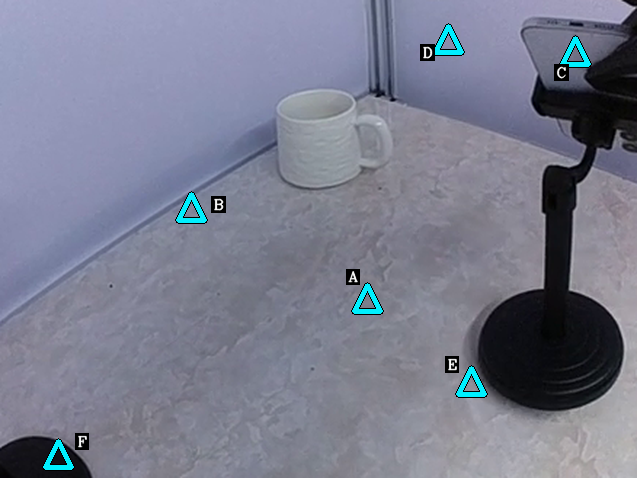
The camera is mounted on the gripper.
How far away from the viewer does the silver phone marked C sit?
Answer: Approximately 24.9 centimeters.
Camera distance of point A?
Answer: It's about 44.1 centimeters away.
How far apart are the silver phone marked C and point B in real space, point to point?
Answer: About 44.6 centimeters.
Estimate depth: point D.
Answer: I'd say 71.8 centimeters.
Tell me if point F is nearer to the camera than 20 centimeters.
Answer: nope
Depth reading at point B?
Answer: Looks like 58.3 centimeters.
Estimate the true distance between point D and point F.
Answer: Around 71.6 centimeters, point to point.
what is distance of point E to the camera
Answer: I'd say 36.1 centimeters.
